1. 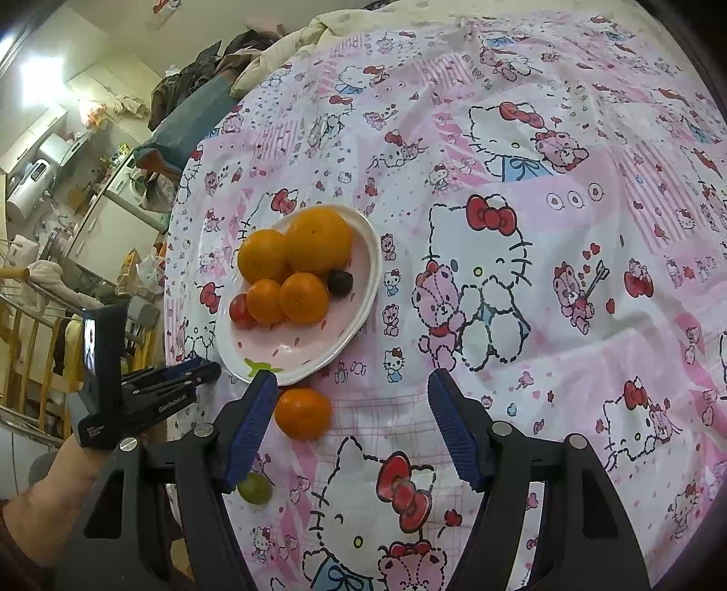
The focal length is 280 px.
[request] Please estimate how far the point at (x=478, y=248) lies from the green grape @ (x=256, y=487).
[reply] 26.3 cm.
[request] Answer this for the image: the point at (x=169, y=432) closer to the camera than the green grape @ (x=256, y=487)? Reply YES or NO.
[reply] NO.
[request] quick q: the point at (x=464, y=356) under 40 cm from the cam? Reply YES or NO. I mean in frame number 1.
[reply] YES.
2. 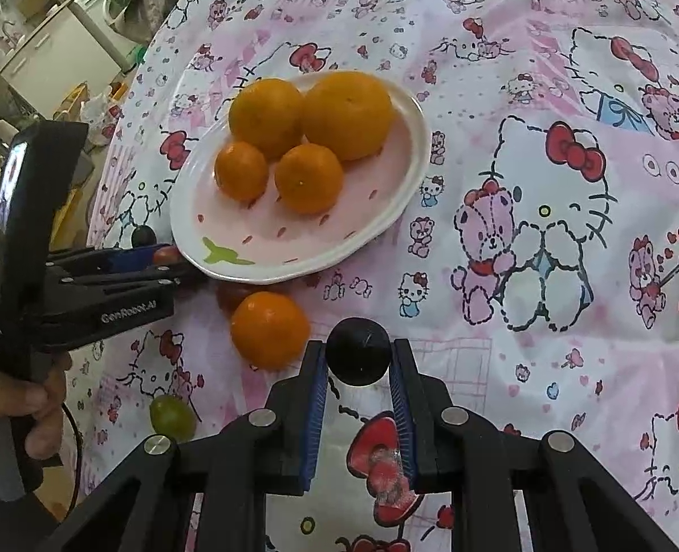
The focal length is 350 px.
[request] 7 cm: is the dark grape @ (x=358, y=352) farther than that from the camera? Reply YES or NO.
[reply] YES.
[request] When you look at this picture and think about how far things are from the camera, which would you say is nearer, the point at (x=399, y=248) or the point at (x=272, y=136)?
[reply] The point at (x=399, y=248).
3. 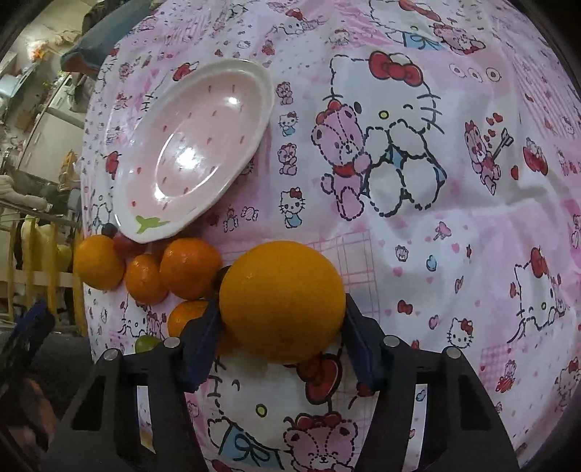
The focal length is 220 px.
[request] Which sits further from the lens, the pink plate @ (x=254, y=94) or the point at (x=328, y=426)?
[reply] The pink plate @ (x=254, y=94).
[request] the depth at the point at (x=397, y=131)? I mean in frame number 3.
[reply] 11.7 cm.
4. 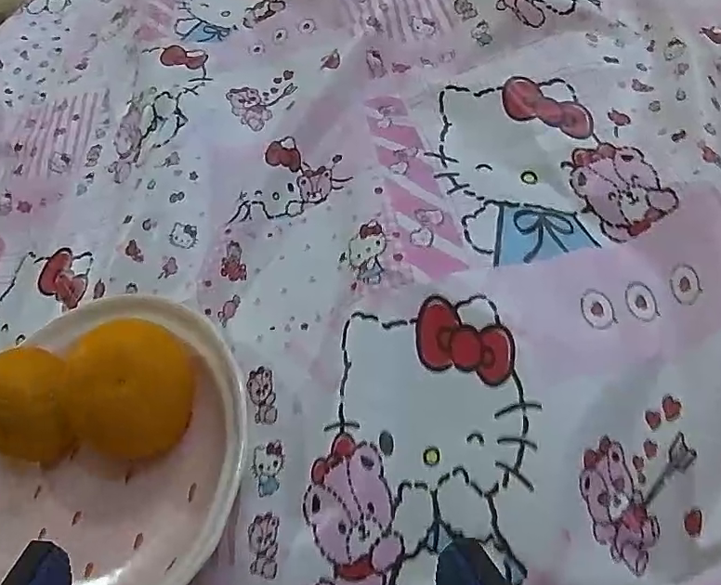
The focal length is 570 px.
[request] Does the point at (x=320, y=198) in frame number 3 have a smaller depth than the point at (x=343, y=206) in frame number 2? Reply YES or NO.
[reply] YES.
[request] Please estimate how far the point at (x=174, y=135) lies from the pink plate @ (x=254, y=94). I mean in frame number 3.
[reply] 10.9 cm.
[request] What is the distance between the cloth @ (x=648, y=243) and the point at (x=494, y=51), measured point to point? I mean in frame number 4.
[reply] 16.9 cm.
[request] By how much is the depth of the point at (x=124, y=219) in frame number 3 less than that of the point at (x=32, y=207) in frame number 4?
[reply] 22.4 cm.
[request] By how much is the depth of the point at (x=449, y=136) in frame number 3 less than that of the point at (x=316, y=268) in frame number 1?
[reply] 14.3 cm.
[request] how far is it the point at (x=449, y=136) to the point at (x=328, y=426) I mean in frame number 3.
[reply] 18.9 cm.
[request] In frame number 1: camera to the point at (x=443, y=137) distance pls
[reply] 25.8 cm.
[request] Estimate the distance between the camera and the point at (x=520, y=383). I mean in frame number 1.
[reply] 14.8 cm.
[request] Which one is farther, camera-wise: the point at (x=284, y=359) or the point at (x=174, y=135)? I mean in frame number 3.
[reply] The point at (x=174, y=135).
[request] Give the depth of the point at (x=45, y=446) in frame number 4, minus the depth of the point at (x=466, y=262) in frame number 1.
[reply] 5.2 cm.
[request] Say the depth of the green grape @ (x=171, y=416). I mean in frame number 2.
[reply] 18.2 cm.
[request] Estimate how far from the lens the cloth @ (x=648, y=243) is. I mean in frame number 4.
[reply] 23.6 cm.
